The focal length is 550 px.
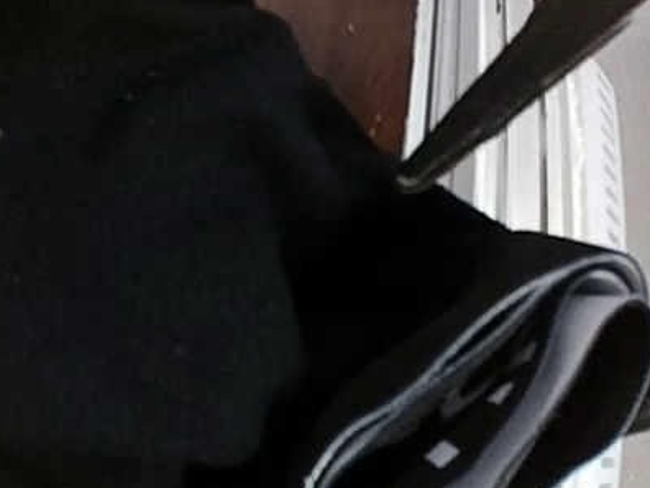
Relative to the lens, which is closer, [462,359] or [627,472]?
[462,359]

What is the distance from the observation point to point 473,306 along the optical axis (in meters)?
0.07

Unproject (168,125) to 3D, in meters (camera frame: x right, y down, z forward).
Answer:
(-0.022, -0.017, 0.076)

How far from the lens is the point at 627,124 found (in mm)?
283

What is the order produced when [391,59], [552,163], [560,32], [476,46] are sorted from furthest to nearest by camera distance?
[552,163] → [476,46] → [391,59] → [560,32]

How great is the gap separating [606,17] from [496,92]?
18mm

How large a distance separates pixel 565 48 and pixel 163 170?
0.06 meters

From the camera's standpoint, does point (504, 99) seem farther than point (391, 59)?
No

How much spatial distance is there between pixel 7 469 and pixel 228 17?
76mm

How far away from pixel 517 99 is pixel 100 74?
0.06m

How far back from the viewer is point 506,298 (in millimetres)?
71

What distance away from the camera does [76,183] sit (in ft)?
0.22

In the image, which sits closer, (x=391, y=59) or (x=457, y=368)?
(x=457, y=368)

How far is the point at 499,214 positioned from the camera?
0.17m

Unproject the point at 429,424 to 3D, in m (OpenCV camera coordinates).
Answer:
(0.015, 0.025, 0.074)

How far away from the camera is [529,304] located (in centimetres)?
7.3

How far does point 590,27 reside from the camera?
0.202 ft

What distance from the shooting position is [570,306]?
75mm

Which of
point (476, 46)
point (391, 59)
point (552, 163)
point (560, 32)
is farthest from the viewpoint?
point (552, 163)

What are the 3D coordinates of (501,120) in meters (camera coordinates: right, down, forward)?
(0.024, -0.017, 0.073)

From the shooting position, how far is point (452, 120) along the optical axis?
0.250 ft

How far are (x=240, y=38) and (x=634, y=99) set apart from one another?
1.010 ft

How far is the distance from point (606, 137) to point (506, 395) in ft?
0.73
